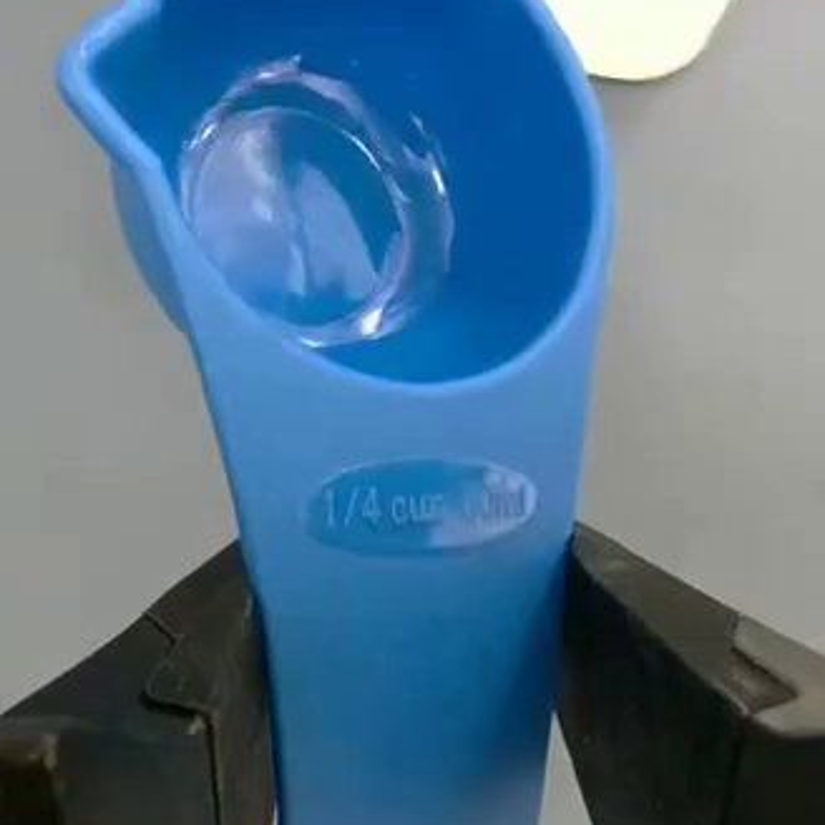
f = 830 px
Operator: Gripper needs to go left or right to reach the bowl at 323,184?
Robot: Left.
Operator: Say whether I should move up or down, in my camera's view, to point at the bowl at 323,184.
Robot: Up.
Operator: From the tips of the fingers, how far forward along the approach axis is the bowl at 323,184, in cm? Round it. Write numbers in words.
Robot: Two centimetres.
